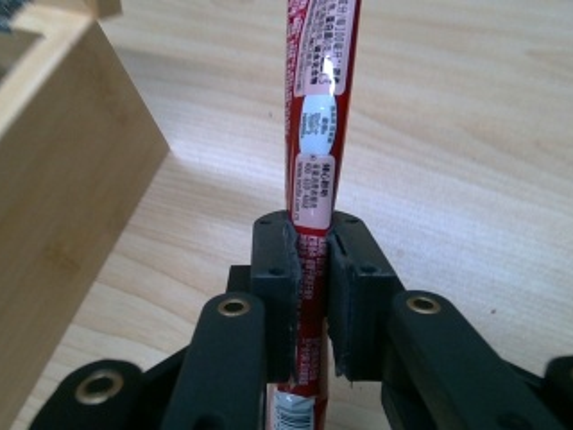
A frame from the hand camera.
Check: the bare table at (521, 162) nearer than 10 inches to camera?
yes
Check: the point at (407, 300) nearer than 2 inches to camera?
no
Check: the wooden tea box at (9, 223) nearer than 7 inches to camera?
yes
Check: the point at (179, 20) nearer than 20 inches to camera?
yes
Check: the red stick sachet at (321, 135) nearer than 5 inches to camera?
yes
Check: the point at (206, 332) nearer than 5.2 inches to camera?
yes
